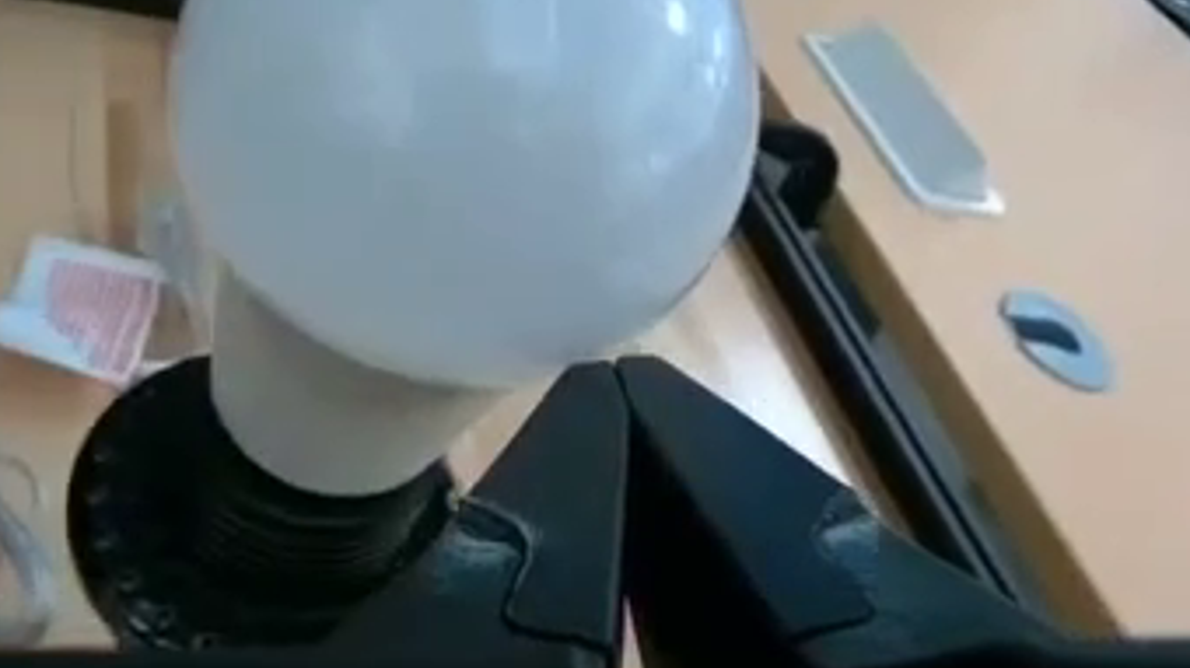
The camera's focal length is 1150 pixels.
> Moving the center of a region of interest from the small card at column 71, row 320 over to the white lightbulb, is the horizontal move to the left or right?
Right.
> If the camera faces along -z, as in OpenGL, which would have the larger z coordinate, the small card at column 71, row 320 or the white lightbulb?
The white lightbulb.
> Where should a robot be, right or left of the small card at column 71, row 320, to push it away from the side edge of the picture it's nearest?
Left.
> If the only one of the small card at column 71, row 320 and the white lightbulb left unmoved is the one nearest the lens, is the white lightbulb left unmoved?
Yes.
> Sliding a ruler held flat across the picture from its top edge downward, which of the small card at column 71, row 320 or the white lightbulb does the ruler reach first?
The white lightbulb.
